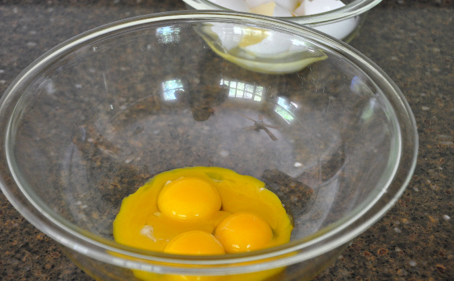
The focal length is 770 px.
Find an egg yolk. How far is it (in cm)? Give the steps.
Location: (188, 199)
Edge pixels: (157, 199), (220, 199)
Size in pixels = 220 - 157 = 63 px
Actual size: about 3.9 cm
Distance from the camera = focal length * actual size / size in pixels = 770 * 3.9 / 63 = 47.7 cm
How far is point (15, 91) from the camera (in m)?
0.47
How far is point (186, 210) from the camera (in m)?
0.48
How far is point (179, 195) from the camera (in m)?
0.48
